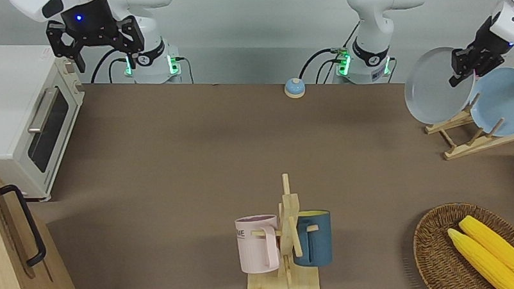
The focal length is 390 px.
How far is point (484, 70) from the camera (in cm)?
88.6
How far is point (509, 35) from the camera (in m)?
0.718
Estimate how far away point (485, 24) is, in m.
0.798
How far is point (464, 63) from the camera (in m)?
0.873
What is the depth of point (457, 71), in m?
0.868
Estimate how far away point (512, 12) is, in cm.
72.9
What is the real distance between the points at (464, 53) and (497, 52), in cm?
6.0
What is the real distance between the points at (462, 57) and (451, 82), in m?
0.083
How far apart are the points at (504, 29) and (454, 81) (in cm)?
20.2
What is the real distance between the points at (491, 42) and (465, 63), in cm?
8.5
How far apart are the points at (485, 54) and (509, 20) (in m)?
0.120
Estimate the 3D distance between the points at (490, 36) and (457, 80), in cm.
13.4
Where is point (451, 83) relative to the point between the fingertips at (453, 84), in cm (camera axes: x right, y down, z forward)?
-1.1, 0.1, -1.4
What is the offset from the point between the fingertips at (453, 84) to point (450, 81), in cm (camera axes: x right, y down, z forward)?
-1.3, -0.5, -1.4
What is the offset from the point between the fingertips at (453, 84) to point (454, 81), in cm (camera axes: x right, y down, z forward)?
-0.6, -0.3, -1.8
